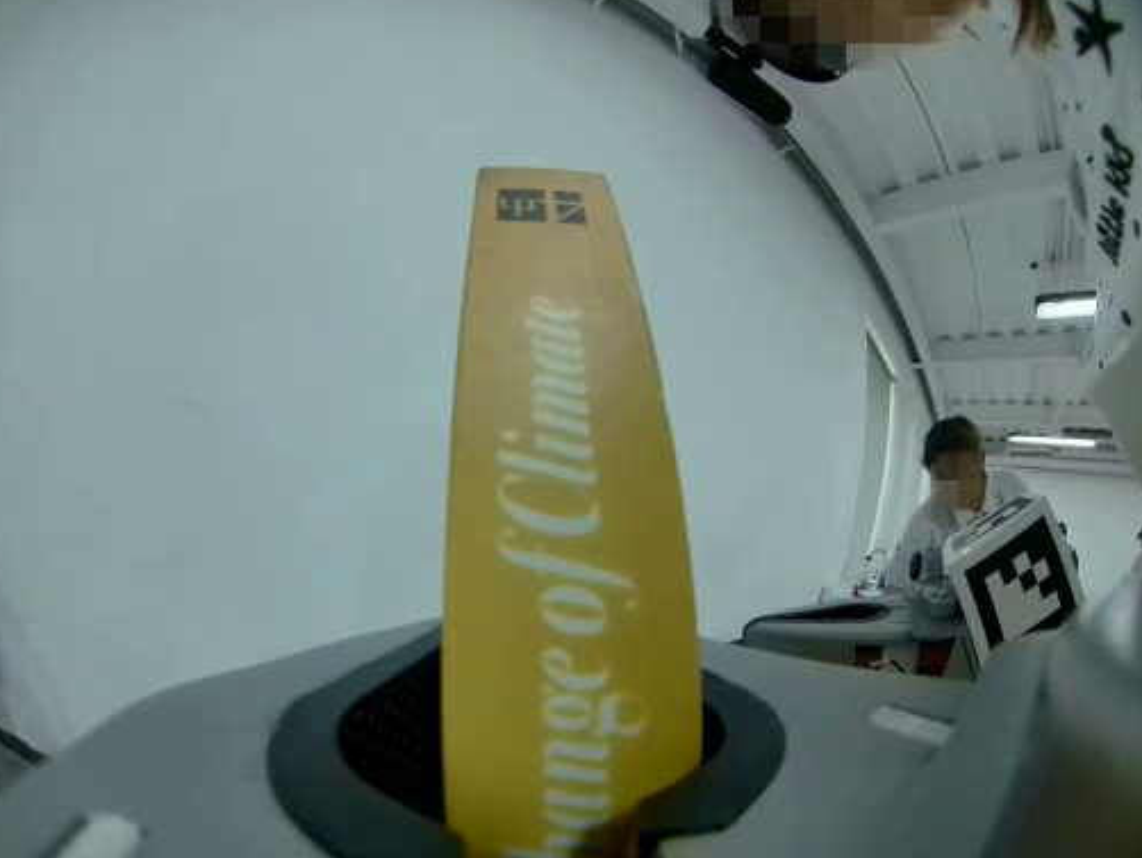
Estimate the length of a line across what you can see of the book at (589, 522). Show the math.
Physical size ≈ 5.3 cm
Edges: (447, 522), (683, 522)
Apparent size = 683 - 447 = 236 px
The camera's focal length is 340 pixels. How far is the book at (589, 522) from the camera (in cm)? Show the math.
Distance from the camera = focal length · physical size / apparent size = 340 · 5.3 / 236 = 7.6 cm
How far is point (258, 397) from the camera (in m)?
0.426
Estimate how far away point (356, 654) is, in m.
0.076
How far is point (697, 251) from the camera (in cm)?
77.7
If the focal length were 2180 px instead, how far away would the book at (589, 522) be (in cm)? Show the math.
Distance from the camera = focal length · physical size / apparent size = 2180 · 5.3 / 236 = 49.0 cm
